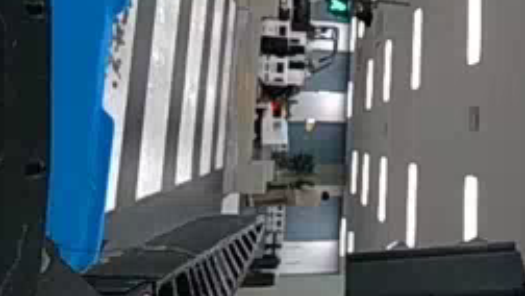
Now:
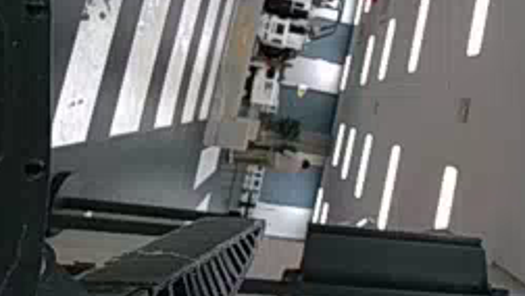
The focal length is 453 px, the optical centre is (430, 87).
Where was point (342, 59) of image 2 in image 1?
[345, 87]
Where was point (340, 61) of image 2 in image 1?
[343, 89]
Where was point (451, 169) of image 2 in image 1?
[470, 179]
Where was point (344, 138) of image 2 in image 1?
[359, 165]
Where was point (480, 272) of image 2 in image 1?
[519, 274]
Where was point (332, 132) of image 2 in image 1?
[346, 160]
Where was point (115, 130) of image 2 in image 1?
[140, 193]
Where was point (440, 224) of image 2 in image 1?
[469, 235]
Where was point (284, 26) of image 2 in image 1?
[283, 64]
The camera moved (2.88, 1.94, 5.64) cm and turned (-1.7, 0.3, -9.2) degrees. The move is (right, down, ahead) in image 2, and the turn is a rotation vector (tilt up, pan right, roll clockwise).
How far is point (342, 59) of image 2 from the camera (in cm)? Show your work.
In image 1: (345, 87)
Lens distortion: small
With the camera's turn undone = (345, 87) rotated by (1.7, -0.3, 9.2) degrees = (345, 60)
Shift in x = 345 − 342 = 3 px, too small to triangulate
Depth by eye ≈ 1009.7 cm
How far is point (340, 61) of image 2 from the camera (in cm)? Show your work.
In image 1: (343, 89)
Lens distortion: small
With the camera's turn undone = (343, 89) rotated by (1.7, -0.3, 9.2) degrees = (342, 61)
Shift in x = 342 − 340 = 2 px, too small to triangulate
Depth by eye ≈ 1006.5 cm
